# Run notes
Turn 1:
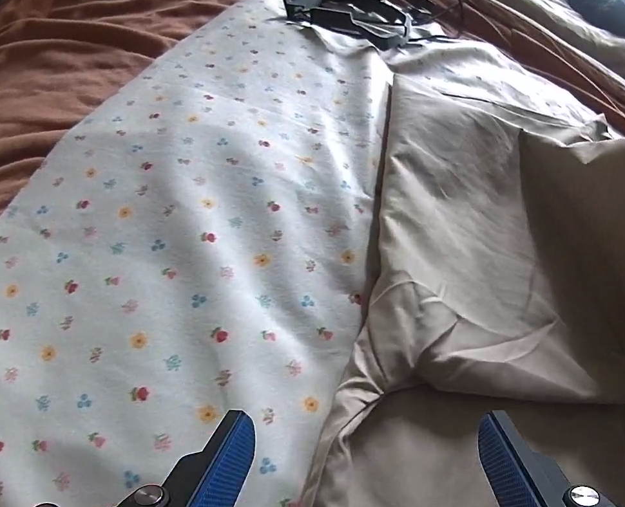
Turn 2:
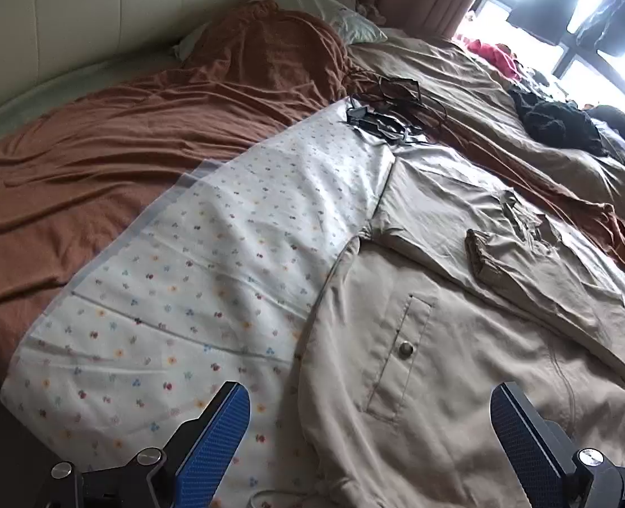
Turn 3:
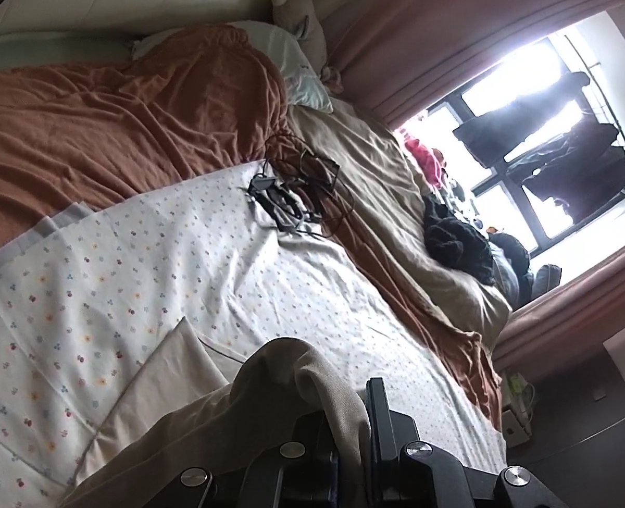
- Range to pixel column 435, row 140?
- 2049 millimeters.
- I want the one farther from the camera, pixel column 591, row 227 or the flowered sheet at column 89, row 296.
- Pixel column 591, row 227.
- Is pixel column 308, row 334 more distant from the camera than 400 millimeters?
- Yes.
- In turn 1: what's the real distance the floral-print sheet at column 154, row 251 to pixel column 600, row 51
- 810 millimeters.
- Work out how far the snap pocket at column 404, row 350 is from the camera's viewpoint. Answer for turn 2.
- 318 millimeters.
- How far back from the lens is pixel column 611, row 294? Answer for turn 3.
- 1218 millimeters.
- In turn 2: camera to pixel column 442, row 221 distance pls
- 536 millimeters.
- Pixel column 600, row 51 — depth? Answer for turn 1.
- 538 millimeters.
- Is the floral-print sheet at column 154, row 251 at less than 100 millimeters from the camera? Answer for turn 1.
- No.
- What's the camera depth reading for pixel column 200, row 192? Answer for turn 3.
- 523 millimeters.
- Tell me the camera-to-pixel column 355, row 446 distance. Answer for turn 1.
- 152 millimeters.
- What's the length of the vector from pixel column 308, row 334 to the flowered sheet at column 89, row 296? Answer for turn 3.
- 349 millimeters.
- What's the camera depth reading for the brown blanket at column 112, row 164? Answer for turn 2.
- 404 millimeters.
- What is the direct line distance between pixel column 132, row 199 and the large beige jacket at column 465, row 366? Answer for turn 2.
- 425 millimeters.
